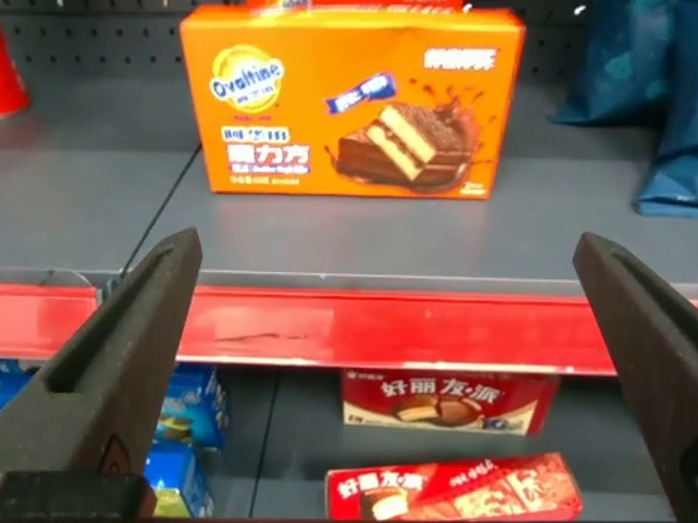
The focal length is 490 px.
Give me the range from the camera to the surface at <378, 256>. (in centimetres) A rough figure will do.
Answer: ~27 cm
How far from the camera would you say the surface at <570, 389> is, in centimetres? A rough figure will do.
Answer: ~69 cm
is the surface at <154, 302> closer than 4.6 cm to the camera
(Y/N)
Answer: N
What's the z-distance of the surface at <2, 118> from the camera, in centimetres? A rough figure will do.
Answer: ~41 cm
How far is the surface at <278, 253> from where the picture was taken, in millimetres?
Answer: ~270 mm
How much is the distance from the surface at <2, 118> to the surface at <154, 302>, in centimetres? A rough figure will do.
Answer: ~43 cm
